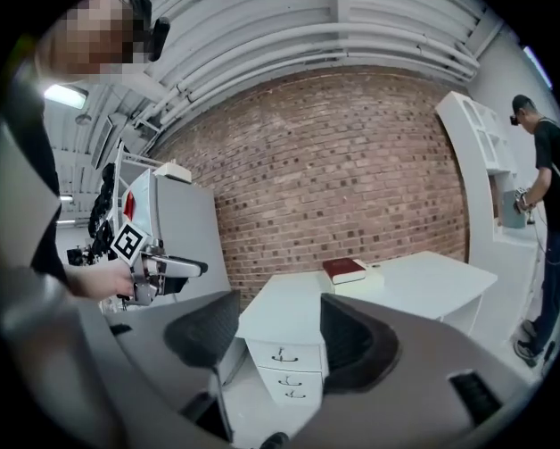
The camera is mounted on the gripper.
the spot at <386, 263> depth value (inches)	29.7
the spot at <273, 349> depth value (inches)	17.5
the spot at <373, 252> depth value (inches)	32.5
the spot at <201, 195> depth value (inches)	35.7
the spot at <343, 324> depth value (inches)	2.4
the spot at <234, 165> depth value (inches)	41.9
